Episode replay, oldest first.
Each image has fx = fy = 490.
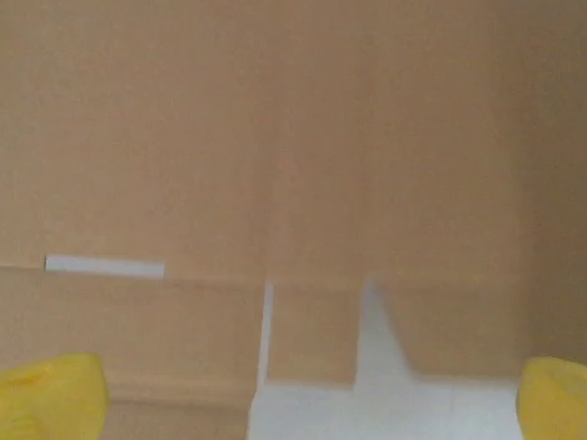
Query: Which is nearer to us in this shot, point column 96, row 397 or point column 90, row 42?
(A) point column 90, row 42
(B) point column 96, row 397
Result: (B) point column 96, row 397
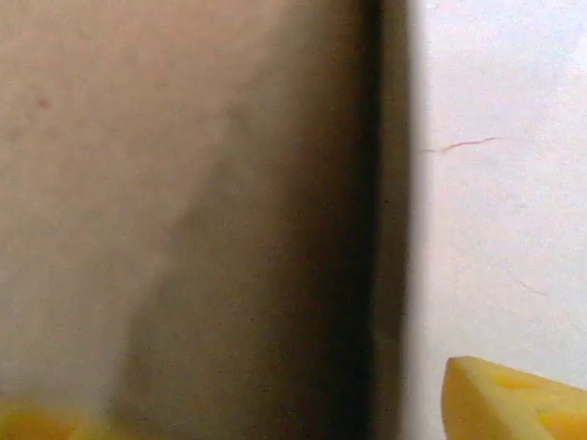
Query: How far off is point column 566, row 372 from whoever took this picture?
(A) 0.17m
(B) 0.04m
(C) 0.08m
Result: (A) 0.17m
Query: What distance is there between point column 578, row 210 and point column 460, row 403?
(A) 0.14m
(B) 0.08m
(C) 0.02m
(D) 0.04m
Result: (A) 0.14m
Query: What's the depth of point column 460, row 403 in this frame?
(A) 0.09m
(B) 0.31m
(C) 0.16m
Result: (A) 0.09m
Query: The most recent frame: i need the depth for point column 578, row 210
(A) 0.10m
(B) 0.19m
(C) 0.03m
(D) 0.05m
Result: (B) 0.19m
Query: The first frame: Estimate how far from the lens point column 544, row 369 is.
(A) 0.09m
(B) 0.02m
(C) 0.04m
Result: (A) 0.09m
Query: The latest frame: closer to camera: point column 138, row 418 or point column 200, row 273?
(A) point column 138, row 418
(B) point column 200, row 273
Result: (A) point column 138, row 418
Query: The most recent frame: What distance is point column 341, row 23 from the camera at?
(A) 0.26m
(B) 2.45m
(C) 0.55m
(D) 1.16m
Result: (A) 0.26m
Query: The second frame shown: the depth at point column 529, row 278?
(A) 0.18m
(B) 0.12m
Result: (A) 0.18m
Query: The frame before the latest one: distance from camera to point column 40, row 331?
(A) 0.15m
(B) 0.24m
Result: (B) 0.24m
